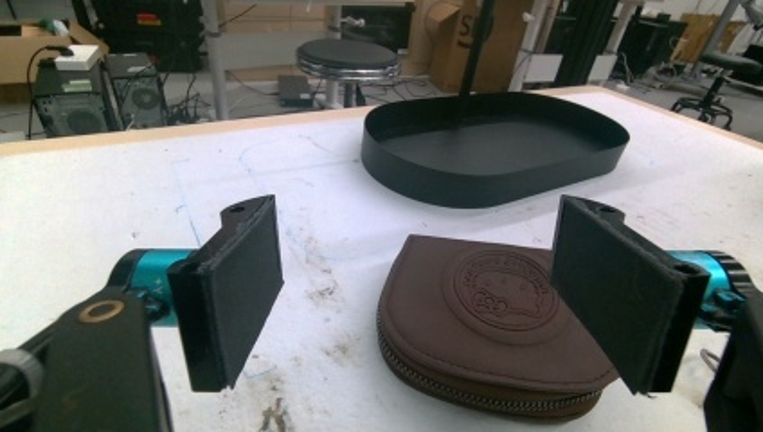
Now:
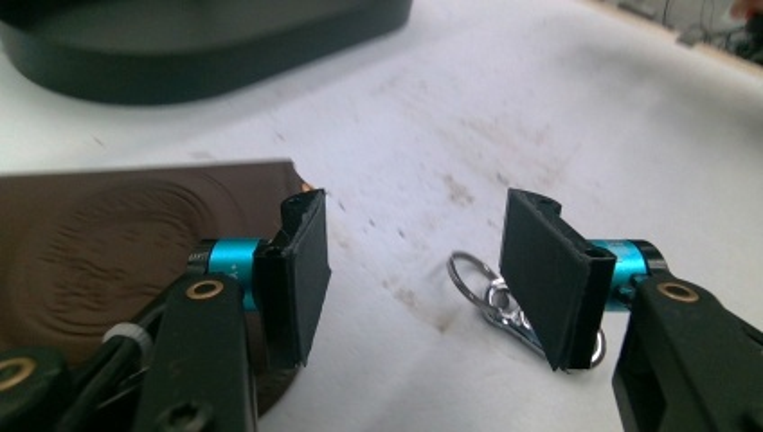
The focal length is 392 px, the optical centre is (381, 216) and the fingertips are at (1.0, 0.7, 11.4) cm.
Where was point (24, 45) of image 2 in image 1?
[378, 155]
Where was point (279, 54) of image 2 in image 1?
[531, 183]
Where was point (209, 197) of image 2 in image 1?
[545, 267]
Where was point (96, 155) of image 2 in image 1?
[426, 232]
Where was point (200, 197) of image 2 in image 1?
[540, 265]
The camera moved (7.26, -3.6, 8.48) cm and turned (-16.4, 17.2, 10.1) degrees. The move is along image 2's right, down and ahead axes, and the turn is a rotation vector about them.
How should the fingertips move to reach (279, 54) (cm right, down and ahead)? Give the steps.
Match in image 1: (531, 183)
Lens distortion: small
Corrected for the turn = (531, 183) rotated by (16.4, -17.2, -10.1) degrees = (394, 53)
Shift in x = 394 - 279 = 115 px
Pixels from centre = 394 - 381 = 13 px
Depth = (focal length * move right - pixels from centre * move ahead) / shift = (392 * 7.26 - 13 * 8.48) / 115 = (2845.92 - 110.24) / 115 = 2735.68 / 115 = 23.8 cm
Right of the camera = (x - centre x) * depth / focal length = (279 - 381) * 23.8 / 392 = -6.2 cm
Down from the camera = (y - centre y) * depth / focal length = (54 - 216) * 23.8 / 392 = -9.8 cm
From the fingertips = (right, down, depth) - fingertips = (-6.2, -9.8, 23.8) - (1.0, 0.7, 11.4) = (-7.2, -10.5, 12.4) cm
Between the fingers? no
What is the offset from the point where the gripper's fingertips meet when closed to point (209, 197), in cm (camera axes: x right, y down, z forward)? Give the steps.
Match in image 1: (545, 267)
Lens distortion: small
Corrected for the turn = (545, 267) rotated by (16.4, -17.2, -10.1) degrees = (416, 136)
Shift in x = 416 - 209 = 207 px
Pixels from centre = 416 - 381 = 35 px
Depth = (focal length * move right - pixels from centre * move ahead) / shift = (392 * 7.26 - 35 * 8.48) / 207 = (2845.92 - 296.8) / 207 = 2549.12 / 207 = 12.3 cm
Right of the camera = (x - centre x) * depth / focal length = (209 - 381) * 12.3 / 392 = -5.4 cm
Down from the camera = (y - centre y) * depth / focal length = (197 - 216) * 12.3 / 392 = -0.6 cm
From the fingertips = (right, down, depth) - fingertips = (-5.4, -0.6, 12.3) - (1.0, 0.7, 11.4) = (-6.4, -1.3, 0.9) cm
Between the fingers? no
